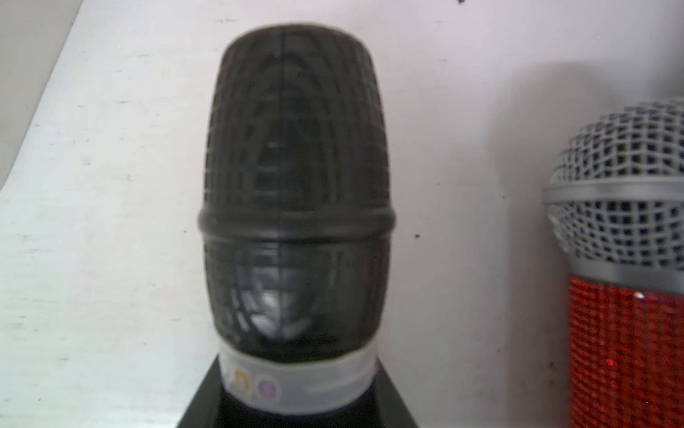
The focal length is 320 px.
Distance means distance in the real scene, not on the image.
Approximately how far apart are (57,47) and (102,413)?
134mm

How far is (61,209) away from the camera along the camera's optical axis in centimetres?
11.4

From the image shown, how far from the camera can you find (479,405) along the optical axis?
0.403 ft

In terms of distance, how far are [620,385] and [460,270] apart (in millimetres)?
45

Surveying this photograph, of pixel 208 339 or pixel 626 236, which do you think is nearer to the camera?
pixel 626 236

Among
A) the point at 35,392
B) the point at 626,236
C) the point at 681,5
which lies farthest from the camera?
the point at 681,5

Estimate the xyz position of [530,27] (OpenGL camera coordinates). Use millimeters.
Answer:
(72, 69, -132)

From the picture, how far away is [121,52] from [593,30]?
0.616 ft

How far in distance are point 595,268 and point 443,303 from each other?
44mm

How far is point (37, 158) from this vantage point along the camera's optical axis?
11.3 cm

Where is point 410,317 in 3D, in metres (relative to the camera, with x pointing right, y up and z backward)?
(0.023, -0.033, -0.123)

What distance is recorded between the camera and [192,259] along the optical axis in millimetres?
118

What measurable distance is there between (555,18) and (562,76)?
0.02m

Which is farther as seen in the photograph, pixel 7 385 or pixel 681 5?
pixel 681 5

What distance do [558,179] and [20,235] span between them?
0.622 ft

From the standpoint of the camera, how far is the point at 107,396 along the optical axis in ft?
0.37

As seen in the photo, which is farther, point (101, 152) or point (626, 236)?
point (101, 152)

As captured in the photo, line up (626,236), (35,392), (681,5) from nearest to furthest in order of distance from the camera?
(626,236)
(35,392)
(681,5)

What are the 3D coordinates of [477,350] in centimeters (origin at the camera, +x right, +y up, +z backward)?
(4.5, -4.3, -12.3)

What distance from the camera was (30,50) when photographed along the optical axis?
103 millimetres

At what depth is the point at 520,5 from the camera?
0.434 feet

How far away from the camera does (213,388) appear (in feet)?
0.23

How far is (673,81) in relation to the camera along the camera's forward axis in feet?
0.44
